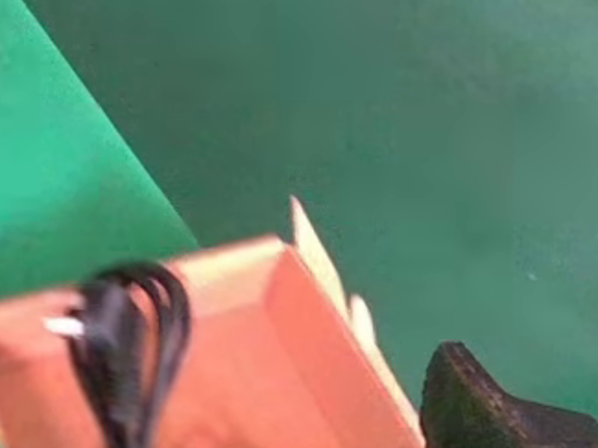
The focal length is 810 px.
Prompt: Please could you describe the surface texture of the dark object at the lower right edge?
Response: It has a rough, uneven-looking dark surface.

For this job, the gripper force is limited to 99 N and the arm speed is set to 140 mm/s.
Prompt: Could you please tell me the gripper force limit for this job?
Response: 99 N

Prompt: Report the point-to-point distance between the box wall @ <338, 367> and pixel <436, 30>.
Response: Around 1.88 m

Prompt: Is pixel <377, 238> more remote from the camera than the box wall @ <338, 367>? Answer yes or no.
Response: Yes

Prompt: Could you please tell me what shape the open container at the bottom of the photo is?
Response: It looks like a rectangular open-topped box, partly cut off by the photo's edge.

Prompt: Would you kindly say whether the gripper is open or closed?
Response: It can't be clearly determined.

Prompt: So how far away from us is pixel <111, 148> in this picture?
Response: Around 0.55 m

